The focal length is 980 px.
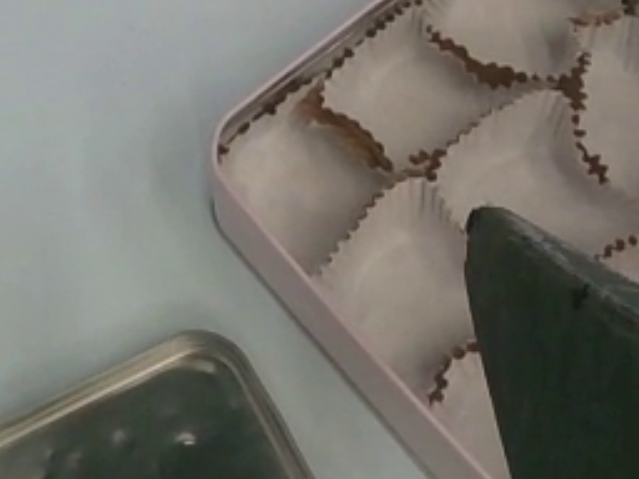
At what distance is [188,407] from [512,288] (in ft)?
0.796

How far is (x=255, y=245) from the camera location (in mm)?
352

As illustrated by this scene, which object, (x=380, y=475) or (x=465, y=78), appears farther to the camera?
(x=465, y=78)

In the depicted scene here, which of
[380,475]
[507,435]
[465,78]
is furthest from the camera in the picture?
[465,78]

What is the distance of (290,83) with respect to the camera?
368mm

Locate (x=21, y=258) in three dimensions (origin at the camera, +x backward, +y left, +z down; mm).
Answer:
(-377, 118, 8)

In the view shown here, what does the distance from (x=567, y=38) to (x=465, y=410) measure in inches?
5.92

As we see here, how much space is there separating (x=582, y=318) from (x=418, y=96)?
0.296m

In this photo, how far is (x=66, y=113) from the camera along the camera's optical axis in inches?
15.75

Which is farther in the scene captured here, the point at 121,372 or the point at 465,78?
the point at 465,78

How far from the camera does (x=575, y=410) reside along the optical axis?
0.373 feet

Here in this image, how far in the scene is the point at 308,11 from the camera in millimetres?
425

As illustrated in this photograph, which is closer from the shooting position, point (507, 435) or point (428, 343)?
point (507, 435)

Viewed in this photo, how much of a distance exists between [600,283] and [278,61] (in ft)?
1.030

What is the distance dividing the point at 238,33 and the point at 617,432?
33.9 centimetres

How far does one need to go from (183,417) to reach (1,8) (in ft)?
0.655

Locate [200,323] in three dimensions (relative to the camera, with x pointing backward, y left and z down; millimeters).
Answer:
(-373, 45, 31)

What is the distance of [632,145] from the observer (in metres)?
0.392

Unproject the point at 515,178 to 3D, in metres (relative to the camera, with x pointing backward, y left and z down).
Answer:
(-0.392, -0.075, -0.025)

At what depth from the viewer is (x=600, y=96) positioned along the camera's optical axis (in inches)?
15.48

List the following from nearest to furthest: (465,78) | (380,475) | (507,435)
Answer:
(507,435), (380,475), (465,78)

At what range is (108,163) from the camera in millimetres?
393

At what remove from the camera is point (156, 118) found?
1.317 feet
